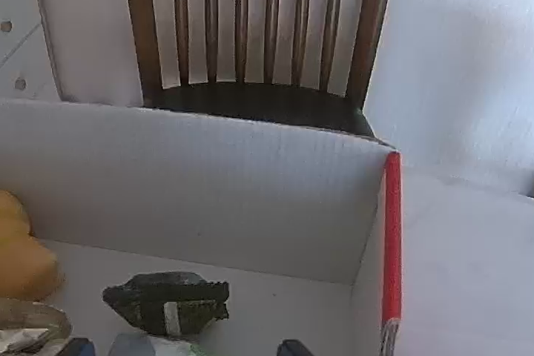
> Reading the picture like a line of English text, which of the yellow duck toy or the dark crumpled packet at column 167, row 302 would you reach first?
the yellow duck toy
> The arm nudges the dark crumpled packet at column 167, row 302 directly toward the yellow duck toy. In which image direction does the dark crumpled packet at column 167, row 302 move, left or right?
left
